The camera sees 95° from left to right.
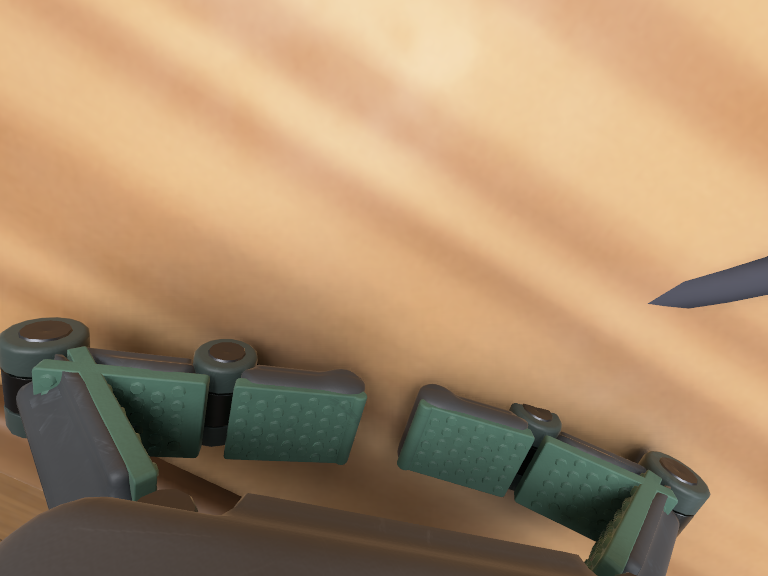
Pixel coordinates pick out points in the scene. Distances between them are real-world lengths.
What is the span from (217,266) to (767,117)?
0.492ft

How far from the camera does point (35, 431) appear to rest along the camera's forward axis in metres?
0.070

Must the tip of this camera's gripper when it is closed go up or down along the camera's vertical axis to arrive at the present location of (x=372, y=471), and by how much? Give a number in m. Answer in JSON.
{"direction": "down", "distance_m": 0.046}

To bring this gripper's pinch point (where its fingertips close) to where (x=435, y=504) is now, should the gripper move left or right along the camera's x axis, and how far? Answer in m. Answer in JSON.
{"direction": "right", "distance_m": 0.020}

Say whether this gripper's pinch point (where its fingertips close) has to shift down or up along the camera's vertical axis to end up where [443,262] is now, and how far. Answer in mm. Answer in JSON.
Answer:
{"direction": "up", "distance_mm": 23}

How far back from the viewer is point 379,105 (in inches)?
3.53

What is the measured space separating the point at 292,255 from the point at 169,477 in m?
0.087

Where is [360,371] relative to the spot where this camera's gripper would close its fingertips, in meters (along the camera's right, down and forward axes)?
(-0.005, 0.010, -0.061)

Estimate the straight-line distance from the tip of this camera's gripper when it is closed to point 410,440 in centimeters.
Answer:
7.5

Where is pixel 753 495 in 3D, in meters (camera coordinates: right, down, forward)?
(0.123, 0.069, 0.116)

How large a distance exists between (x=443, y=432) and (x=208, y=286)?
0.264ft

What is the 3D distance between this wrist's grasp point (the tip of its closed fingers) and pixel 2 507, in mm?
1659

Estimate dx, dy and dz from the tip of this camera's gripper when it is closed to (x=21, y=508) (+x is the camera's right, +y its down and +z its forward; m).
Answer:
(-1.137, 0.677, 0.925)

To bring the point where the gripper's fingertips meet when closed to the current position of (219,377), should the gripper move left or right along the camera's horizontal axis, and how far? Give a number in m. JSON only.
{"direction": "left", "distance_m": 0.039}

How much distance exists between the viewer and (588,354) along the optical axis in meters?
0.105

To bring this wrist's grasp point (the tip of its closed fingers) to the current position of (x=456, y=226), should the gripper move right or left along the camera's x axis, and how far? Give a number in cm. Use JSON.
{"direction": "right", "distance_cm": 2.2}

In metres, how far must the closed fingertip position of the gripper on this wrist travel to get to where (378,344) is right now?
0.063

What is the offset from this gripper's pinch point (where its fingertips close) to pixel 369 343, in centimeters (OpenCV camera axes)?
(-0.2, 0.1, -6.3)

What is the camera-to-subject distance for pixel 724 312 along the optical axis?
0.329 feet

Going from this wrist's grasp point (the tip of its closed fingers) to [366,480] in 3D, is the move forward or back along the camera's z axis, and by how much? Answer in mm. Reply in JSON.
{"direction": "back", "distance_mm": 51}
